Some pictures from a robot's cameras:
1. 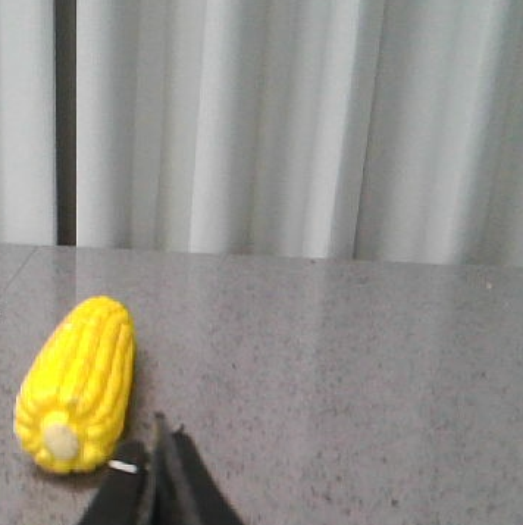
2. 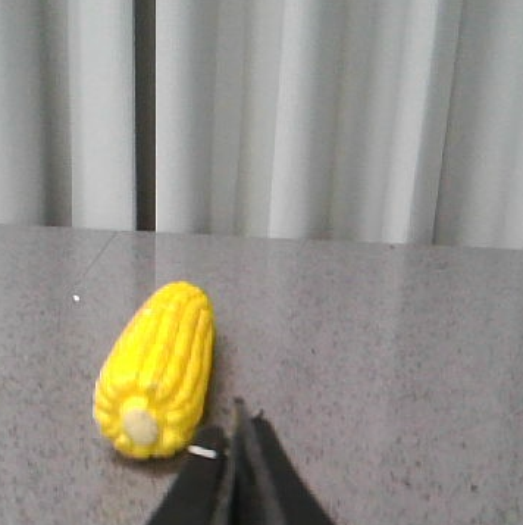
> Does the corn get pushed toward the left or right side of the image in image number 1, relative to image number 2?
left
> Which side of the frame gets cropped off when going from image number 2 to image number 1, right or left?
left
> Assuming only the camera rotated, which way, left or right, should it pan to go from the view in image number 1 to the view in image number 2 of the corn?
left
